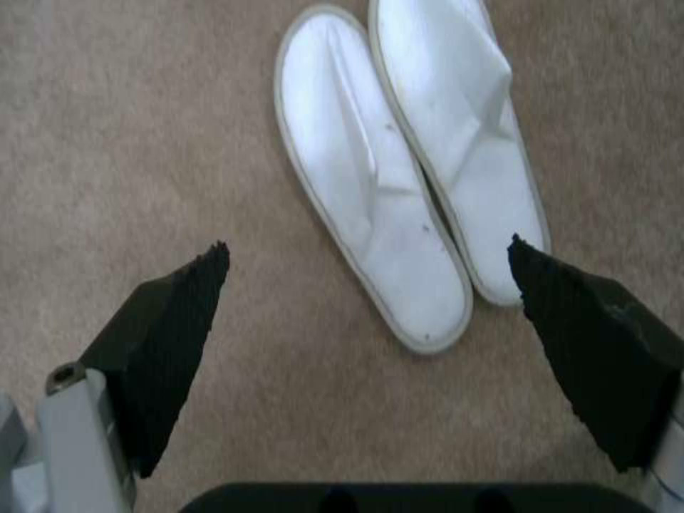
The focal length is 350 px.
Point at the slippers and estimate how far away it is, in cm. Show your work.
Position in the image: (371, 192)
Endpoints: (313, 205), (415, 162)
Apparent size = sqrt((415 - 313)**2 + (205 - 162)**2) = 111 px
Actual size ~ 10.1 cm
Distance = focal length * actual size / apparent size = 350 * 10.1 / 111 = 31.8 cm
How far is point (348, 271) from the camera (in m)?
0.343
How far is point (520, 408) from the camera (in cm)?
35.5
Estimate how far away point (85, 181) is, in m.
0.334
